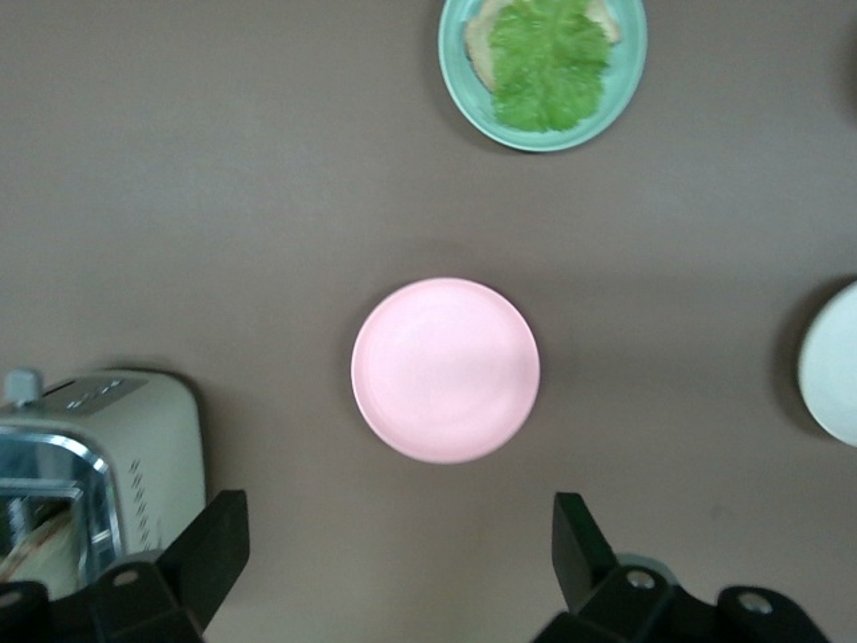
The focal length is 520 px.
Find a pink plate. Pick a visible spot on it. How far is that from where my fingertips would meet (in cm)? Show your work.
Where the fingertips would meet: pixel (400, 523), depth: about 16.4 cm
Pink plate: pixel (446, 370), depth: about 57.3 cm
Forward = object depth - fingertip depth = 57.3 - 16.4 = 40.9 cm
Right of the fingertips: about 2.6 cm
Down from the fingertips: about -1.5 cm
Straight-line distance = sqrt(forward^2 + right^2 + down^2) = sqrt(40.9^2 + 2.6^2 + (-1.5)^2) = 41.0 cm
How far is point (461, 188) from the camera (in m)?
0.542
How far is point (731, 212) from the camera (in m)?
0.555
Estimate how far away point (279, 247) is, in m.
0.547
